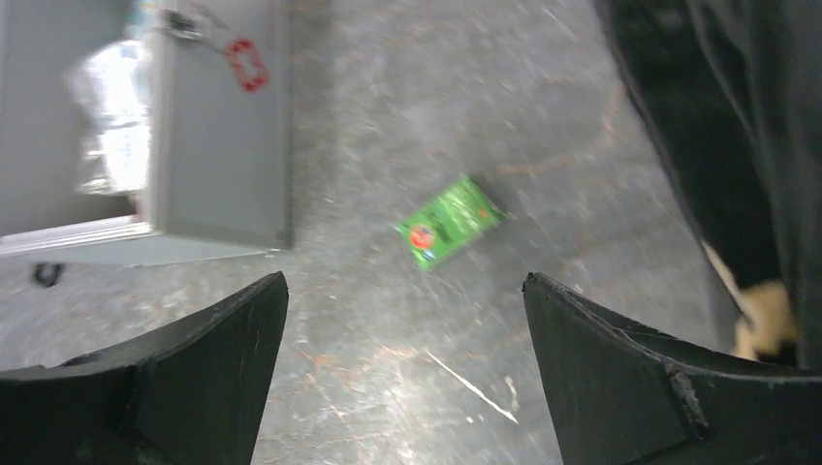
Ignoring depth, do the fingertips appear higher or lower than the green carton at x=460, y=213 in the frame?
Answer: In the frame, the fingertips appear lower than the green carton at x=460, y=213.
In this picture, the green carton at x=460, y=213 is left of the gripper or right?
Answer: Confirmed: right.
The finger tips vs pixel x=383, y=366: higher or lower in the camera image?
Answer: The finger tips are higher in the camera image.
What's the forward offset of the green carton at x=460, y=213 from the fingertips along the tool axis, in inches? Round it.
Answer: 4 inches along the approach axis.
